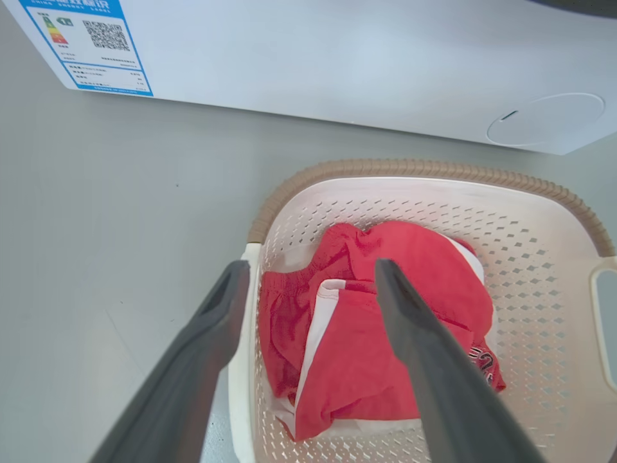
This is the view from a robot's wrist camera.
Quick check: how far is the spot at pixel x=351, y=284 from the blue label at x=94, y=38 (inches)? 11.2 in
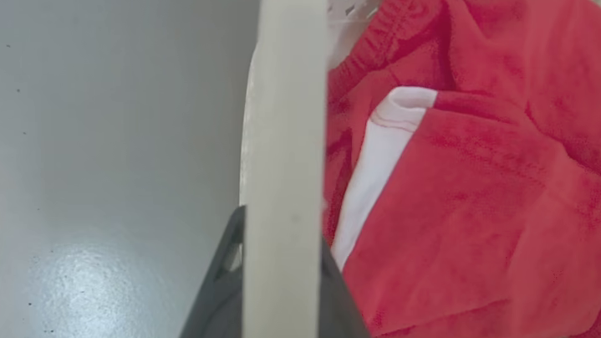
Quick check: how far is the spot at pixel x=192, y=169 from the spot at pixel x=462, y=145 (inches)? 4.9 in
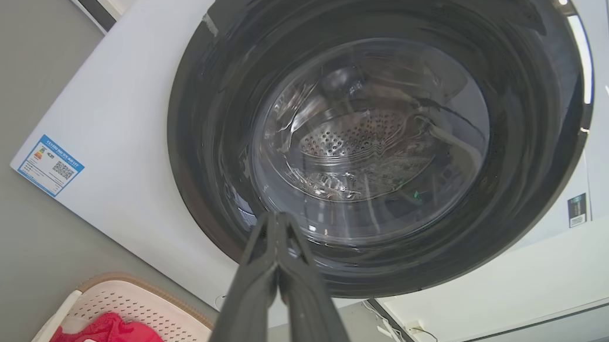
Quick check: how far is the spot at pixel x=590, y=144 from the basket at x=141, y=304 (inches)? 25.0 in
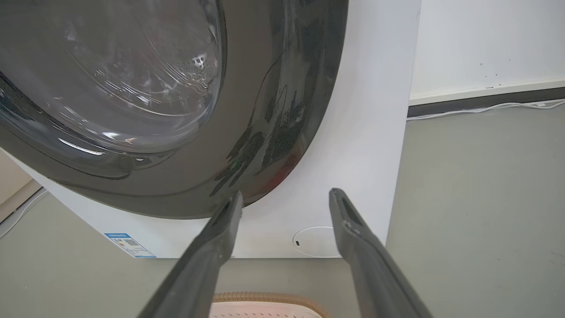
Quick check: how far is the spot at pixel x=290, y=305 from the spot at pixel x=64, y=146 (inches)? 14.3 in
